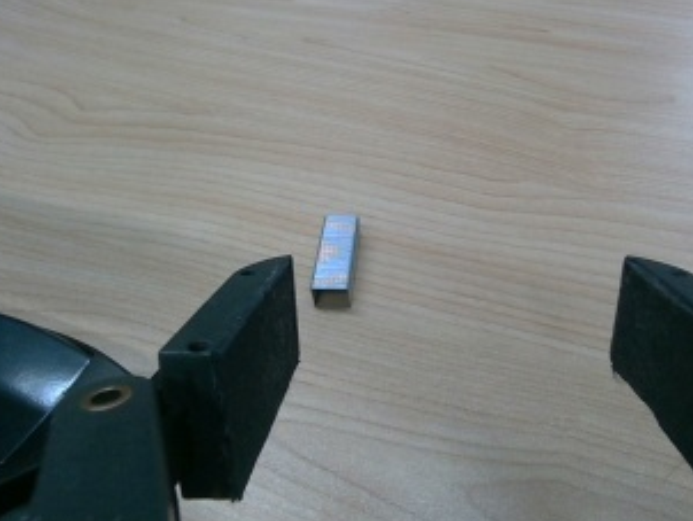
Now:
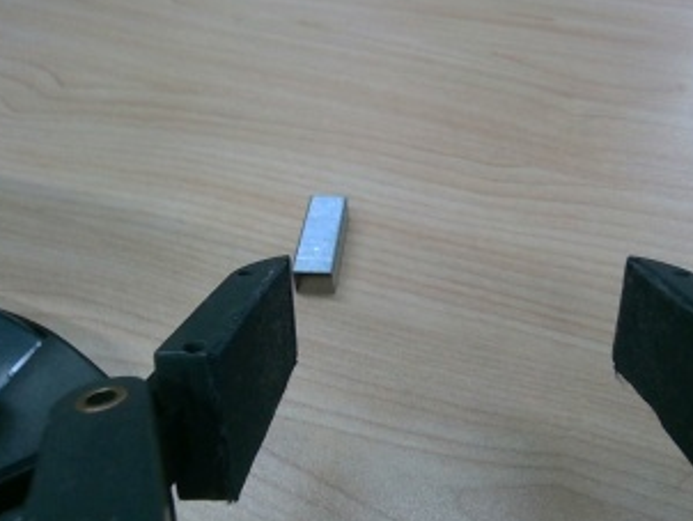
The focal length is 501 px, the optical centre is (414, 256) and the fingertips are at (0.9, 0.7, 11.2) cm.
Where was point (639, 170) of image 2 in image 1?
[630, 183]
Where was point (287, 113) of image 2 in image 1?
[298, 132]
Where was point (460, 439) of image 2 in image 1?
[469, 440]
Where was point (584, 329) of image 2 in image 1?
[581, 336]
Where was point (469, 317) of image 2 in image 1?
[474, 328]
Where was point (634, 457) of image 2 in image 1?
[626, 454]
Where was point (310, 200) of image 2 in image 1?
[325, 219]
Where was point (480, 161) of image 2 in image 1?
[482, 177]
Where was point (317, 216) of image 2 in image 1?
[332, 235]
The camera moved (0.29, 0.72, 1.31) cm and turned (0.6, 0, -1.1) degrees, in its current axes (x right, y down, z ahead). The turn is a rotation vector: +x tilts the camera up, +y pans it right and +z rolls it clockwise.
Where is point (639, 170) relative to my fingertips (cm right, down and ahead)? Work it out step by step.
Match in image 1: (630, 183)
Lens distortion: small
Corrected for the turn = (630, 183) rotated by (-0.6, 0, 1.1) degrees = (631, 193)
Parallax in y = 193 - 170 = 23 px
Pixels from centre = 193 - 256 = -63 px
Depth = (focal length × move down - pixels from centre × move ahead) / parallax = (501 × 0.72 - (-63) × 1.31) / 23 = (360.72 - (-82.53)) / 23 = 443.25 / 23 = 19.3 cm
Right of the camera = (x - centre x) × depth / focal length = (639 - 414) × 19.3 / 501 = 8.7 cm
Down from the camera = (y - centre y) × depth / focal length = (170 - 256) × 19.3 / 501 = -3.3 cm
Offset = (right, down, depth) - fingertips = (8.7, -3.3, 19.3) - (0.9, 0.7, 11.2) = (7.8, -4.0, 8.1) cm
Between the fingers? no
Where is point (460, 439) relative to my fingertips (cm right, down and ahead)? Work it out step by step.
Match in image 1: (469, 440)
Lens distortion: small
Corrected for the turn = (469, 440) rotated by (-0.6, 0, 1.1) degrees = (466, 447)
Parallax in y = 447 - 439 = 8 px, too small to triangulate
Depth by eye ≈ 12.5 cm
Right of the camera = (x - centre x) × depth / focal length = (460 - 414) × 12.5 / 501 = 1.1 cm
Down from the camera = (y - centre y) × depth / focal length = (439 - 256) × 12.5 / 501 = 4.6 cm
Offset = (right, down, depth) - fingertips = (1.1, 4.6, 12.5) - (0.9, 0.7, 11.2) = (0.2, 3.9, 1.3) cm
Between the fingers? no
